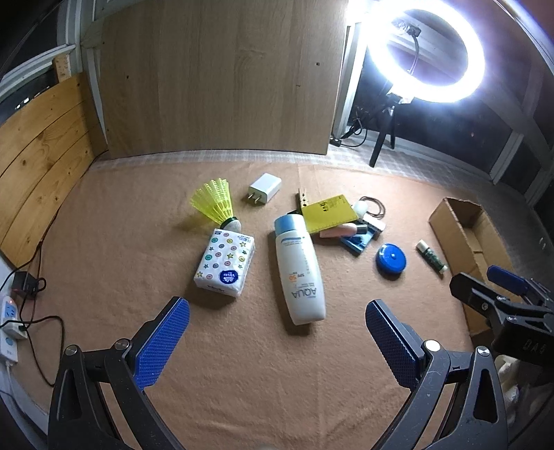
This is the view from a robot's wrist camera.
Relative to the cardboard box at pixel <458, 227>, which way is the yellow card at pixel <333, 211> in the photo: right or left? -> left
Is the white AQUA bottle at pixel <298, 269> small enough across to fit between gripper fingers set to 60 mm? True or false? -> True.
Someone wants to drag the white AQUA bottle at pixel <298, 269> to the cardboard box at pixel <458, 227>. Do they drag it right or left in the picture? -> right
